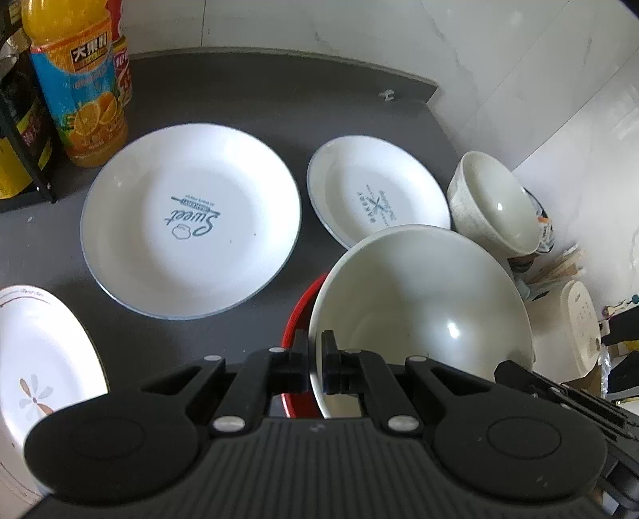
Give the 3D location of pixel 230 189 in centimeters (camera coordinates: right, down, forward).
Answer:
(-8.8, -7.8, 28.7)

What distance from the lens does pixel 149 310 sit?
0.196m

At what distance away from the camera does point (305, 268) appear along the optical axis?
0.940 ft

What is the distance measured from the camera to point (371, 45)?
371mm

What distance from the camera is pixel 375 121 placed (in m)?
0.412

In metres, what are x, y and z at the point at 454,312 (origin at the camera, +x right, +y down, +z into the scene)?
(0.102, 0.034, 0.204)

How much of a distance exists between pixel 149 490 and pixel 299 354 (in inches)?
3.04

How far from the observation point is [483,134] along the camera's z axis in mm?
634

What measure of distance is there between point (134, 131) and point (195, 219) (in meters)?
0.162

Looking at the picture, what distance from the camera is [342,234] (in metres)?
0.286

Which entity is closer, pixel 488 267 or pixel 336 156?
pixel 488 267

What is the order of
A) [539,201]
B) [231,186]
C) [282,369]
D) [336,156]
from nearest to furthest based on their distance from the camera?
[282,369]
[231,186]
[336,156]
[539,201]

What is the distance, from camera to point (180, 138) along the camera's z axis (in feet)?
0.875

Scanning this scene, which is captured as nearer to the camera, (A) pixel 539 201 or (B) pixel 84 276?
(B) pixel 84 276

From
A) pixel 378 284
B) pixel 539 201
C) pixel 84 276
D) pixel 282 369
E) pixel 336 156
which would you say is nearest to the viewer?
pixel 282 369

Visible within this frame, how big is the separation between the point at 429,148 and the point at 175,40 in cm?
42.2

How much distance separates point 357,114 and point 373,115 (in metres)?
0.031

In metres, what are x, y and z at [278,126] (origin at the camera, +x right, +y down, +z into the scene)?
(-0.050, -0.179, 0.349)

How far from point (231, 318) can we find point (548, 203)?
0.985 m

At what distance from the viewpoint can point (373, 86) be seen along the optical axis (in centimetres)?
43.5

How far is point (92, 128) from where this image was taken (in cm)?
20.7

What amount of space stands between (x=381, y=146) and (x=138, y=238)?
296 millimetres
